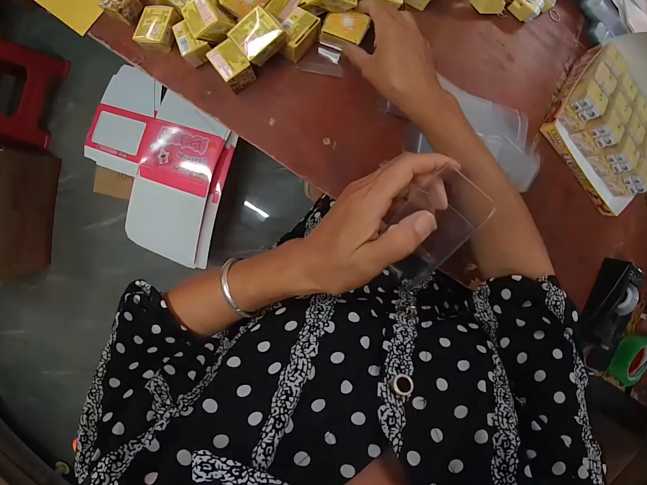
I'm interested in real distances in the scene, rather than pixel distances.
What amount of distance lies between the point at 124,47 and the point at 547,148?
0.628 m

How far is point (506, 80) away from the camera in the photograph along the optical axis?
39.4cm

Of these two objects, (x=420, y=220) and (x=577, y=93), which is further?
(x=577, y=93)

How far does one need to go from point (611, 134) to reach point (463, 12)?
28.0 cm

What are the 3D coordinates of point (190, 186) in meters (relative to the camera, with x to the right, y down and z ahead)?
(-0.333, -0.133, 0.797)

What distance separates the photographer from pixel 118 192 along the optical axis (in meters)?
0.811

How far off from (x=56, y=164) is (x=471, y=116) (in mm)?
1299

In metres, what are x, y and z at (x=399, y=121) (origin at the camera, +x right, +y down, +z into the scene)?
(0.096, -0.152, 0.406)

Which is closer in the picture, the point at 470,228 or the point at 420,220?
the point at 420,220

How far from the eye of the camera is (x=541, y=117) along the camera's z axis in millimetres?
401

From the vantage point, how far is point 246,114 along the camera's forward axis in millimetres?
382

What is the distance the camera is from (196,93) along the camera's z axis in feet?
1.233

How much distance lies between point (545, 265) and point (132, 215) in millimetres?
920

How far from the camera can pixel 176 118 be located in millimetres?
771

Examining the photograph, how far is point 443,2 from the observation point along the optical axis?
37.5cm

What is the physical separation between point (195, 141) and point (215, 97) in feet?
1.483

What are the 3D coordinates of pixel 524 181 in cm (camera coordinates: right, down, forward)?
(26.7, -7.4, 39.1)

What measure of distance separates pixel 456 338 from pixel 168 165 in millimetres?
777

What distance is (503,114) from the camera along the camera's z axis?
36.8cm

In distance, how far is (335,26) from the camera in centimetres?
34.0
